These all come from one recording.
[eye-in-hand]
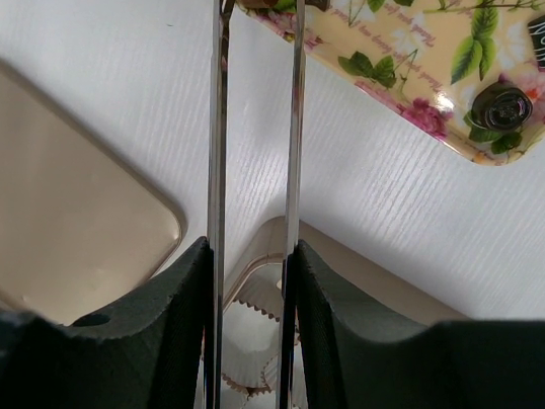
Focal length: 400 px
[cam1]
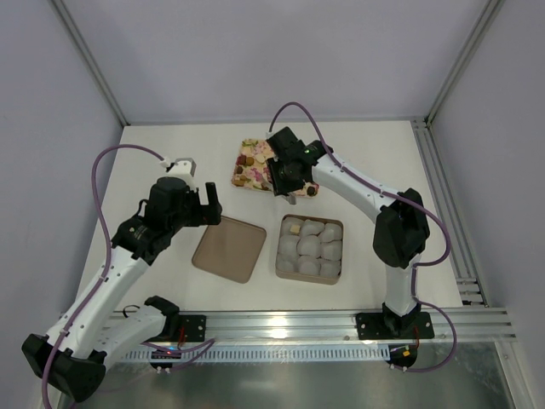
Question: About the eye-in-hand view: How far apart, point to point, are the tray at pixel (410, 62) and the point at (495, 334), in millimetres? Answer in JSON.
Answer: {"answer_mm": 221}

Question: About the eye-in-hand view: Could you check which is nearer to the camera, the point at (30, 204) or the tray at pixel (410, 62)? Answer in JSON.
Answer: {"answer": "tray at pixel (410, 62)"}

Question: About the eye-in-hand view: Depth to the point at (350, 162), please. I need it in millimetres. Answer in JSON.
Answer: {"answer_mm": 254}

